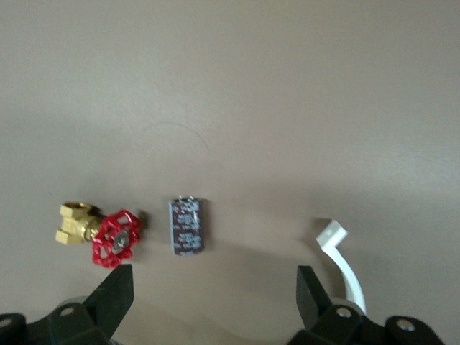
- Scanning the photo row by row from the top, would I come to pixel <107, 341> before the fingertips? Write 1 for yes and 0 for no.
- 0.
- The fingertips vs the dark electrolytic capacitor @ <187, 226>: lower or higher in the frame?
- The fingertips are lower in the frame.
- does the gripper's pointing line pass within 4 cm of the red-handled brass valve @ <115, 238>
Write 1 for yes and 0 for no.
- 0
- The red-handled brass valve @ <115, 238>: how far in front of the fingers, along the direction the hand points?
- 67 mm or so.
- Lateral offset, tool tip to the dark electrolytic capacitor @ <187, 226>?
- Probably 28 mm left.
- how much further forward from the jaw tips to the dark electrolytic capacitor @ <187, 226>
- 74 mm ahead.
